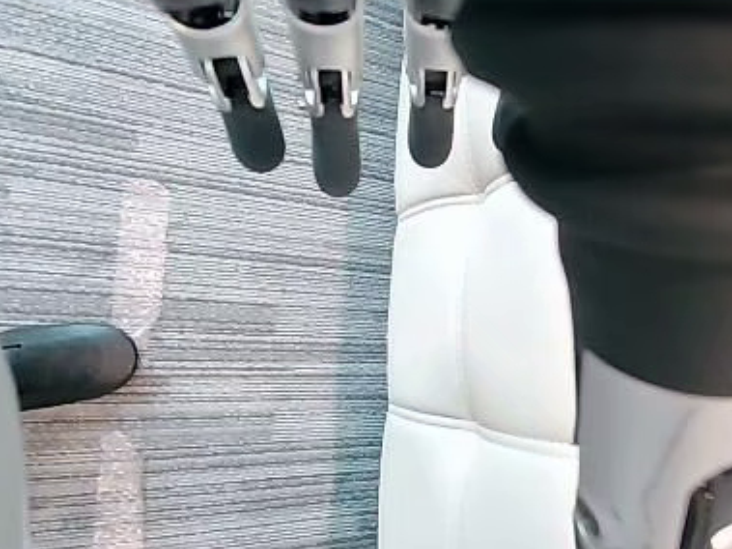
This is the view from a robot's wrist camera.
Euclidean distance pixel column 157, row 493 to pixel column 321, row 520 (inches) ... 6.3
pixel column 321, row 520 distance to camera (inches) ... 23.5
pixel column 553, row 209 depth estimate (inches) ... 2.6
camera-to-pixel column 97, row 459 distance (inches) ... 21.0
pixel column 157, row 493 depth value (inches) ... 21.6
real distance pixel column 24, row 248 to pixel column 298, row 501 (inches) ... 13.3
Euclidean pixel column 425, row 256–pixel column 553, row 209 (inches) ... 18.2
